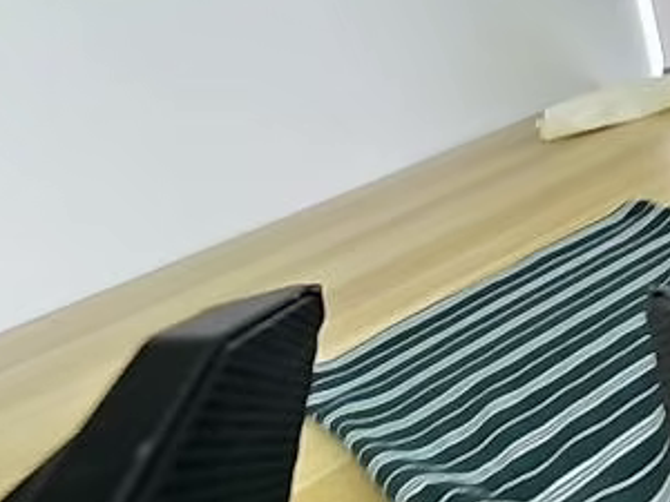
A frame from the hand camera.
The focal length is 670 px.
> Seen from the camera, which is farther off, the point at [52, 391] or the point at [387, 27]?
point at [387, 27]
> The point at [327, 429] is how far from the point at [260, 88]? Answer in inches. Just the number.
18.2
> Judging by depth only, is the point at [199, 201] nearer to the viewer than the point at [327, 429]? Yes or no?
no
